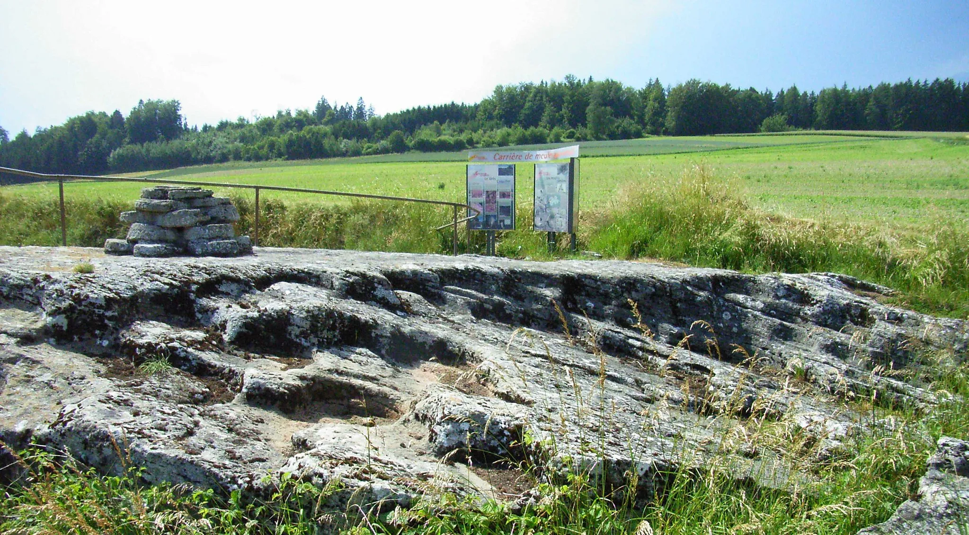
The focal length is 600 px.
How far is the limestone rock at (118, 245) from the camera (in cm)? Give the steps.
Edges: (104, 245), (133, 248)
Real size: about 33.2 cm
Size in pixels = sqrt((133 - 104)^2 + (248 - 245)^2) = 29 px
Distance = focal length * real size / size in pixels = 600 * 33.2 / 29 = 686.9 cm
